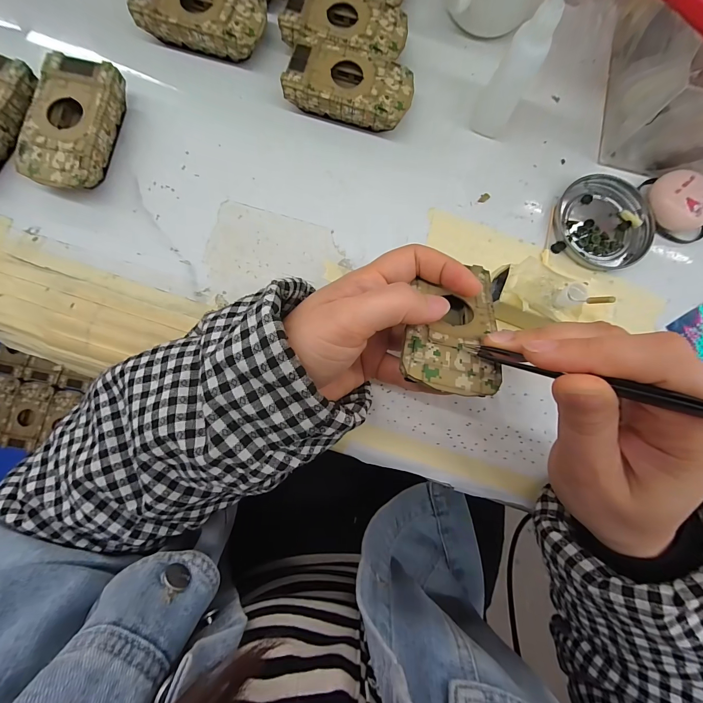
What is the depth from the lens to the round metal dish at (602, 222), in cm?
26.3
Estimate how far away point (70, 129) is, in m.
0.224
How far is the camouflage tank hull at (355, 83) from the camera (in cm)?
25.6
